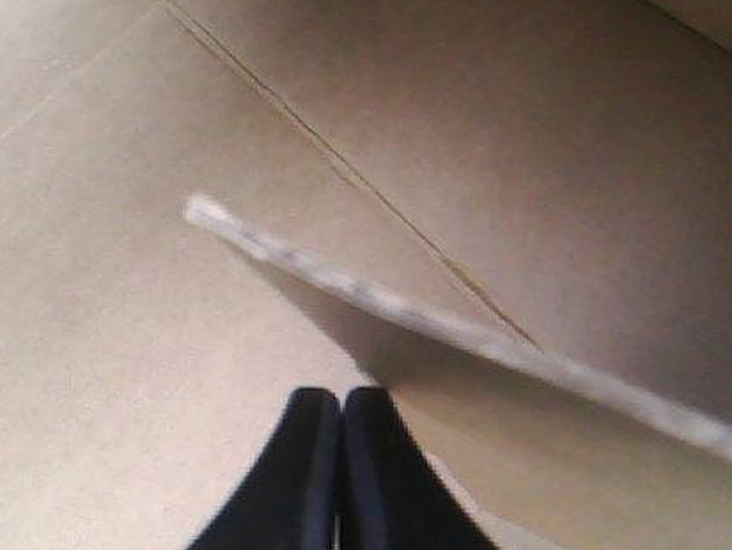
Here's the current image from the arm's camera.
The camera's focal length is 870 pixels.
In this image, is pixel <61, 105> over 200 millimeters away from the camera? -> yes
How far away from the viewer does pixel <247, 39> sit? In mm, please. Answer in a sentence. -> The depth is 305 millimeters.
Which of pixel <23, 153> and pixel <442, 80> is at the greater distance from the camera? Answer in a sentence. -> It would be pixel <23, 153>.
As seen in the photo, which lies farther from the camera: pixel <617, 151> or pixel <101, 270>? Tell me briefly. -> pixel <101, 270>
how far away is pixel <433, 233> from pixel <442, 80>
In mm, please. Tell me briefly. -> Looks like 51 millimeters.
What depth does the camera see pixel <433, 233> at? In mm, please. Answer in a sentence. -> The depth is 269 millimeters.
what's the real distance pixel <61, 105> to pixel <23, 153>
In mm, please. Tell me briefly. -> 23 millimeters or so.
